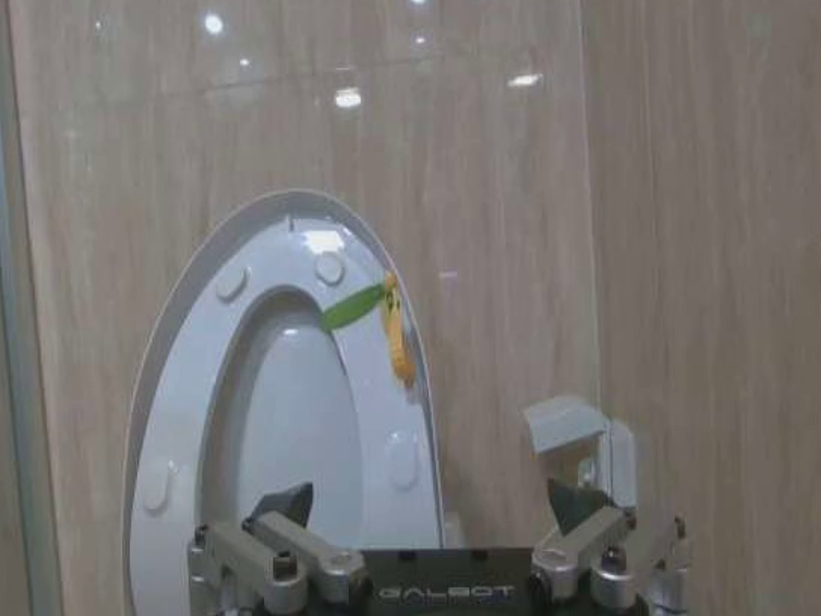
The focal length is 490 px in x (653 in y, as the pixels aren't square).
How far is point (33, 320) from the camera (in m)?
0.937
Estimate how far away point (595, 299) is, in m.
0.885
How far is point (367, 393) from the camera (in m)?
0.582
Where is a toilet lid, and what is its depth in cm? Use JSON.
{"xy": [255, 400], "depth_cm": 65.2}
